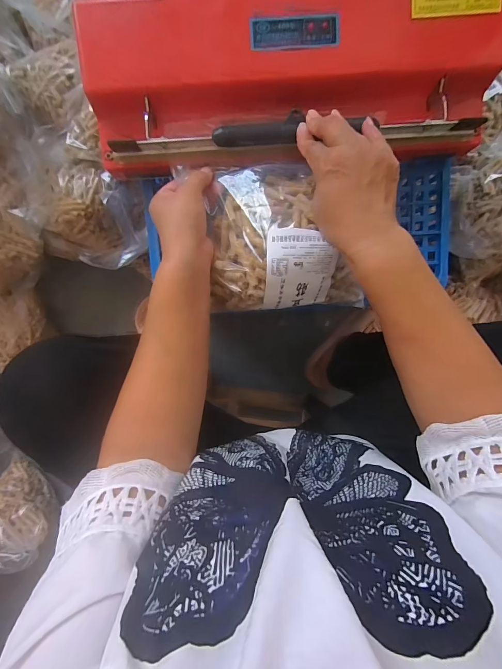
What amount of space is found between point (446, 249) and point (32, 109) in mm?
725

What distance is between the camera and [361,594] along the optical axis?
0.196 meters

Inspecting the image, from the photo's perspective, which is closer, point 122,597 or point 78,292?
point 122,597

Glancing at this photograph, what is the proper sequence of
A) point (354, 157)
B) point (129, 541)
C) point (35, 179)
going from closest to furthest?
point (129, 541) → point (354, 157) → point (35, 179)

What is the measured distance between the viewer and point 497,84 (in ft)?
1.920

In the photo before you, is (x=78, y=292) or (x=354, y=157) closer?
(x=354, y=157)

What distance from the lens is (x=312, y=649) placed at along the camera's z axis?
6.26 inches

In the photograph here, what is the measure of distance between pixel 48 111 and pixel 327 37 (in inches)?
18.86

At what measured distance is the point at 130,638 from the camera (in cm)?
17.3

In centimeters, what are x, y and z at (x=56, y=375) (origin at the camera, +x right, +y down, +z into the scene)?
(-21.1, 4.4, 34.7)

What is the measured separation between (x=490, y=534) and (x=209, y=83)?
475mm

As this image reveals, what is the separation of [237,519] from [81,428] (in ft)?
0.770

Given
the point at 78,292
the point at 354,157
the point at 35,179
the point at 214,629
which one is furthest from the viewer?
the point at 78,292

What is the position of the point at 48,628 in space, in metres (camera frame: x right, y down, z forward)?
(-0.115, 0.167, 0.181)

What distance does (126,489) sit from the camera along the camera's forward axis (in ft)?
0.866

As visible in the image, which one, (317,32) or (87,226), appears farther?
(87,226)

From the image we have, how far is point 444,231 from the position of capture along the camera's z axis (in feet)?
1.406

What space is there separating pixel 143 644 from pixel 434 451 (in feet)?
0.843

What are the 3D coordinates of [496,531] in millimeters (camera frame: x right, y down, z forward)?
(155, 125, 202)

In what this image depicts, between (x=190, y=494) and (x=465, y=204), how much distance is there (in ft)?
2.184

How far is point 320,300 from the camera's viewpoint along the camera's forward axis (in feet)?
1.216

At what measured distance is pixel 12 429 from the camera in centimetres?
31.3

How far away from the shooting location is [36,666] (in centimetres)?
16.7
